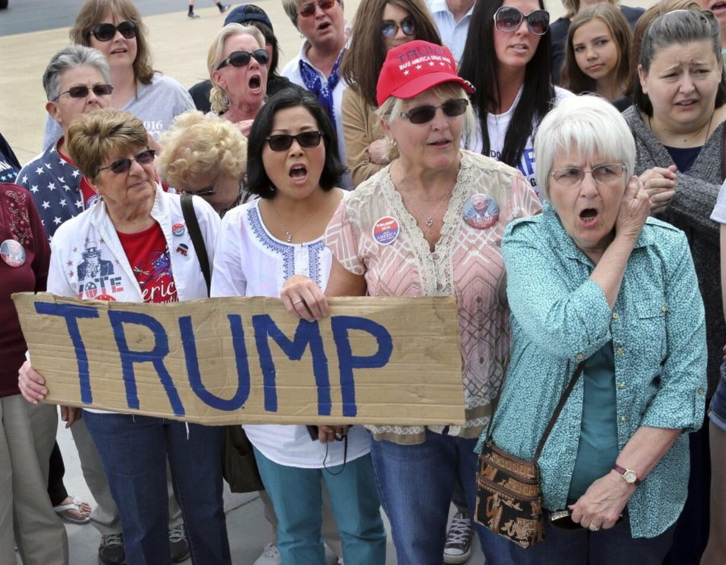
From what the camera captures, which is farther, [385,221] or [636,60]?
[636,60]

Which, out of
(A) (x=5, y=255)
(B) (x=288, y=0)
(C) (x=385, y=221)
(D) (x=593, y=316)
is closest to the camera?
(D) (x=593, y=316)

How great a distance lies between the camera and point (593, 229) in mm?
2424

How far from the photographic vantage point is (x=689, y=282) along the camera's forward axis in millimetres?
2434

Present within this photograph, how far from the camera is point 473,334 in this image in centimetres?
274

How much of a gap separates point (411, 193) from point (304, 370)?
0.64 metres

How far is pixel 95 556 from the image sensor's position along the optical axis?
4.23 meters

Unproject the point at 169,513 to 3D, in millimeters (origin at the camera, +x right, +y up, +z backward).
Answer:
(-892, -1067, -4211)

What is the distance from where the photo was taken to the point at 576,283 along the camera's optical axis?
2.46 metres

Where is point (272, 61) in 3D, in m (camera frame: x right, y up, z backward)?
(-0.52, 1.28, -5.27)

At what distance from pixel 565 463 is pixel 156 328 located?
1.34 metres

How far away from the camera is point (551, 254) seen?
2480mm

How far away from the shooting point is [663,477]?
8.21 feet

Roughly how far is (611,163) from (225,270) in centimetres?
140

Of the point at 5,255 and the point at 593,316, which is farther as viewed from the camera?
the point at 5,255

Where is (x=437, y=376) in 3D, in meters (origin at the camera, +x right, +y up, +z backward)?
(0.22, -0.27, -2.64)

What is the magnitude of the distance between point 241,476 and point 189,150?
1.33 meters

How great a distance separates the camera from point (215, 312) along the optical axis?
9.30ft

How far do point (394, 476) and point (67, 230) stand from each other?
1.52 m

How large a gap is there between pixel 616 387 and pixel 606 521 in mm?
359

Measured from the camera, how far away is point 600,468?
2471mm

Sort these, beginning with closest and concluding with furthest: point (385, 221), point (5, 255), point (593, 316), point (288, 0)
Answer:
point (593, 316) < point (385, 221) < point (5, 255) < point (288, 0)

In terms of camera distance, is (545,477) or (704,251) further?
(704,251)
